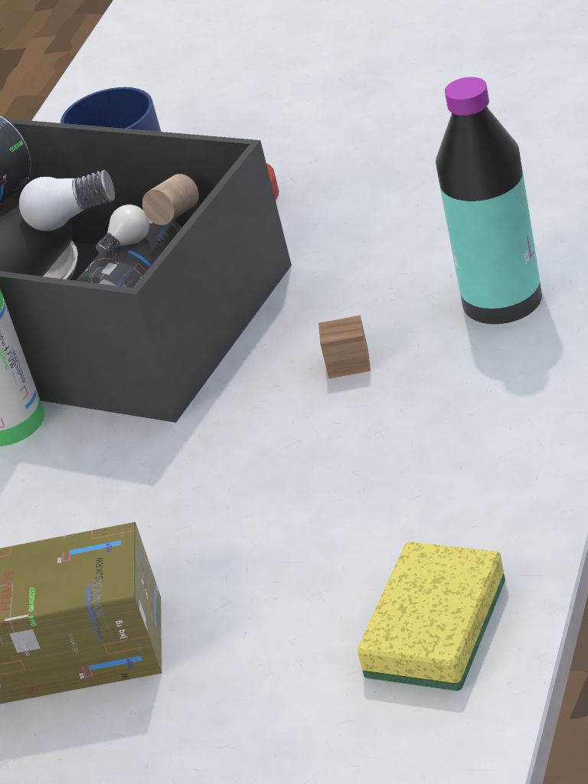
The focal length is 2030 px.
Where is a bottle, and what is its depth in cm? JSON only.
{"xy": [486, 210], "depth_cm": 146.2}
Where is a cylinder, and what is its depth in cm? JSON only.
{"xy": [170, 199], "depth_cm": 156.6}
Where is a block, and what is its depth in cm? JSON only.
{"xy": [344, 347], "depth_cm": 149.8}
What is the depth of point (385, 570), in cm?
134.3
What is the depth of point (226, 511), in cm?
142.2
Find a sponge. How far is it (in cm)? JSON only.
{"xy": [432, 615], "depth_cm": 126.4}
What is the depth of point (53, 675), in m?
1.304
